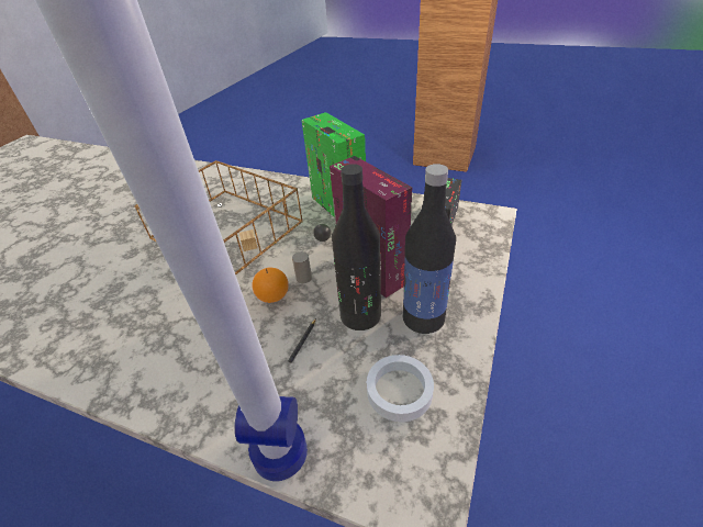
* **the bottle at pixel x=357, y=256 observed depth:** 24.7 inches
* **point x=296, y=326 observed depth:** 29.8 inches
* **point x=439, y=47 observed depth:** 82.1 inches
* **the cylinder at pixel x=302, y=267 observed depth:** 32.0 inches
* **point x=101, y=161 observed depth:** 51.5 inches
